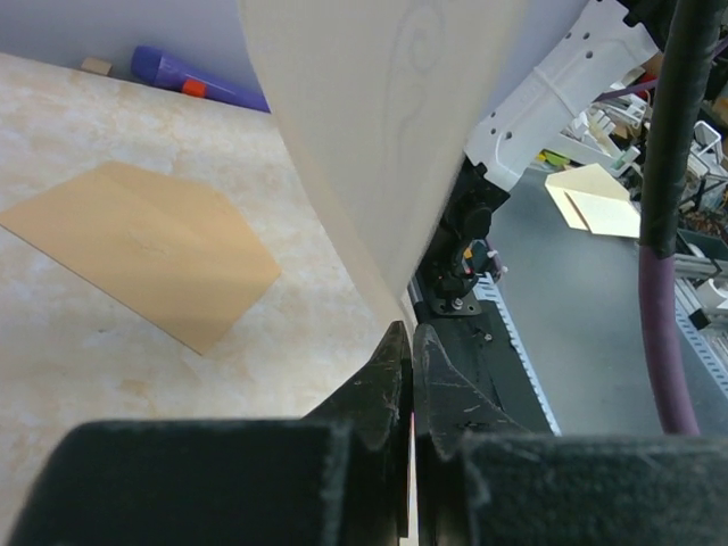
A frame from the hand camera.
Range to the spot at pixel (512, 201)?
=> 0.802 metres, roughly.
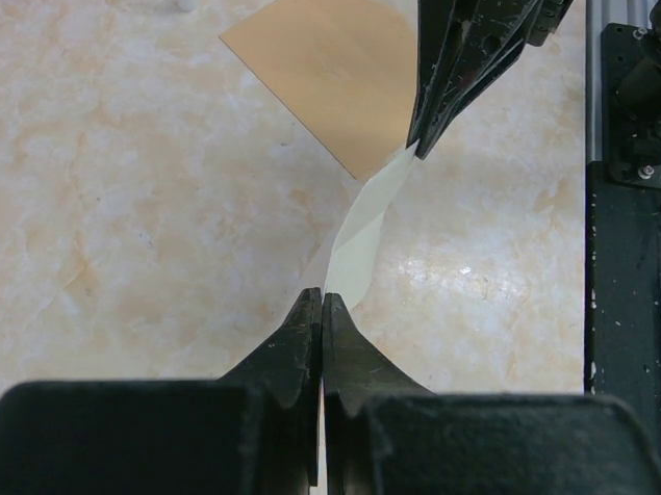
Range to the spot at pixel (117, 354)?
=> 0.370 metres, roughly.
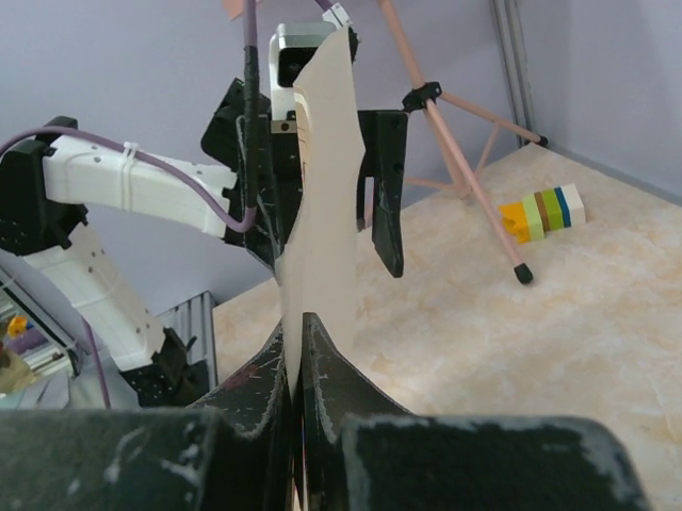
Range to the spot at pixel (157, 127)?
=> 0.759 metres, roughly.
